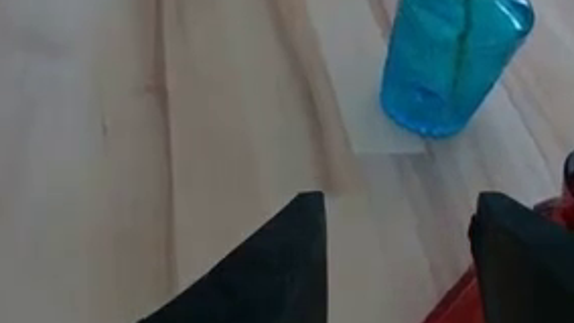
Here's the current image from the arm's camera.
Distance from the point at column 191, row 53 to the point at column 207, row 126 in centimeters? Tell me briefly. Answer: Around 5.7 centimeters.
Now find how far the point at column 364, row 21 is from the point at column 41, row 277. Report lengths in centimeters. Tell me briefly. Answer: That's roughly 25.3 centimeters.
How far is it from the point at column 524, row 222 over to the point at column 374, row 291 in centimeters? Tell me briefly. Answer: That's roughly 20.7 centimeters.
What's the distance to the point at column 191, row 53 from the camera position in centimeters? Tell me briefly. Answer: 37.5 centimeters.
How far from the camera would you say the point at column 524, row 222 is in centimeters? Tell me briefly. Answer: 9.0 centimeters, roughly.
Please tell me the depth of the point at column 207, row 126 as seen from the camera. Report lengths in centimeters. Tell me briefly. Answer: The point at column 207, row 126 sits about 34.0 centimeters away.
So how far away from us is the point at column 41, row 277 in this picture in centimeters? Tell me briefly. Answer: Somewhere near 27.2 centimeters.
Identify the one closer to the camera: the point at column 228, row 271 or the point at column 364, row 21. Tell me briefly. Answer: Closer: the point at column 228, row 271
